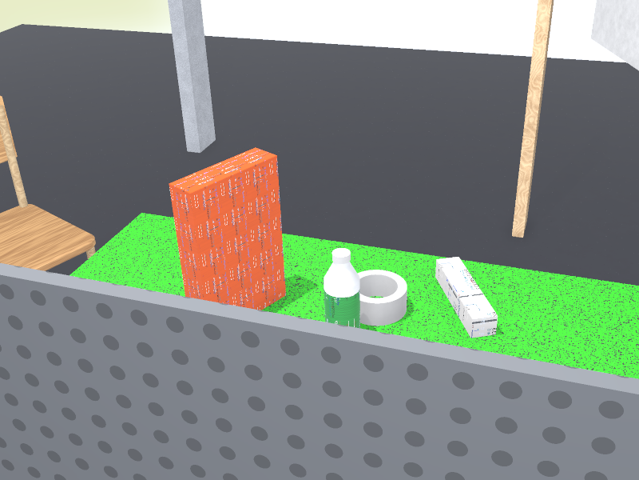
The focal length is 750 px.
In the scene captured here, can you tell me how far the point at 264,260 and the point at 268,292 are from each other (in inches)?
2.78

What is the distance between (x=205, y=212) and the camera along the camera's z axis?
1192 mm

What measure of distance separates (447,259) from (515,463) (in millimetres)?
767

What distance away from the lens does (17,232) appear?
241.8cm

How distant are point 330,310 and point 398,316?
0.15 meters

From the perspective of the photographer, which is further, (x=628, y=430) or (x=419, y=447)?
(x=419, y=447)

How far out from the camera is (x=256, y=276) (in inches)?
52.53

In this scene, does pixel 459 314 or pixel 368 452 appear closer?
pixel 368 452

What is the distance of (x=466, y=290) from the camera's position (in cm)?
133.7

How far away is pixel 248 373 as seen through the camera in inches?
29.22

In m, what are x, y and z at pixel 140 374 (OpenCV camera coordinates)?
(-0.191, 0.143, 0.797)

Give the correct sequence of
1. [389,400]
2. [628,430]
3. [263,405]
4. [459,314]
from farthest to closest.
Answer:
[459,314] → [263,405] → [389,400] → [628,430]

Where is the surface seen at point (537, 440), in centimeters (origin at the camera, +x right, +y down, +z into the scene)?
(19.3, 17.7, 66.3)

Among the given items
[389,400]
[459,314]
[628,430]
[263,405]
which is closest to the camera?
[628,430]

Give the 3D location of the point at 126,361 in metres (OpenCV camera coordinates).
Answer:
(-0.205, 0.129, 0.795)

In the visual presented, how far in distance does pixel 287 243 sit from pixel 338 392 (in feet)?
2.90

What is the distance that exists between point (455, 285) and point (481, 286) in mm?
92

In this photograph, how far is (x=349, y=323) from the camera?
1.25 m

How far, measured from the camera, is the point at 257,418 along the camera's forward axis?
77.0cm

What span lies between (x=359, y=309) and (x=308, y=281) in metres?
0.22

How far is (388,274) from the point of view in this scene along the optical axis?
137.8 centimetres

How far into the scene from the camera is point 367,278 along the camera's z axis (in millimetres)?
1380
